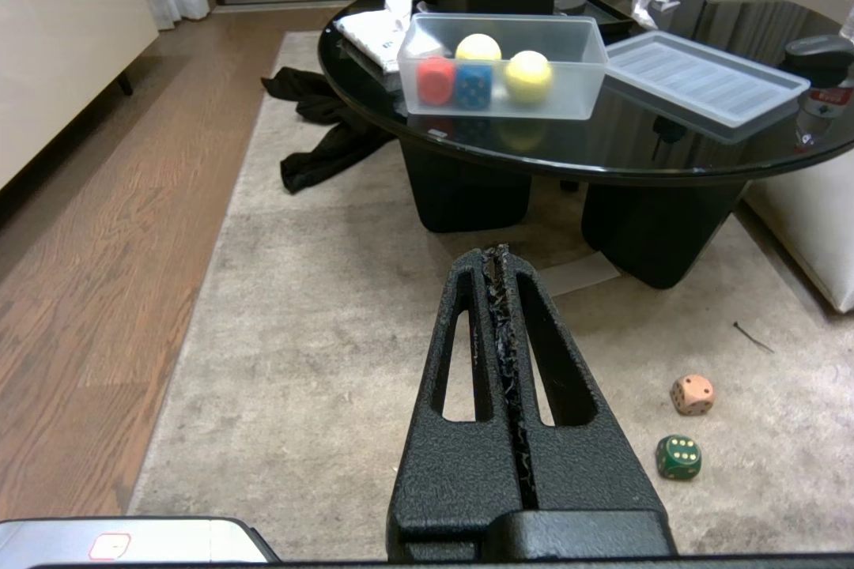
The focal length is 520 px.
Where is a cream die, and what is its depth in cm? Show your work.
Location: (693, 395)
Endpoints: (686, 375), (700, 415)
Size in pixels = sqrt((700 - 686)^2 + (415 - 375)^2) = 42 px
Physical size ≈ 6.5 cm
Depth = focal length * physical size / size in pixels = 520 * 6.5 / 42 = 80.5 cm
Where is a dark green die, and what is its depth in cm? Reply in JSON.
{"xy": [678, 457], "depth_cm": 71.3}
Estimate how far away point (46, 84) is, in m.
1.238
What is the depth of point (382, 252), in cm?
110.6
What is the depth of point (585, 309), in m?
0.979
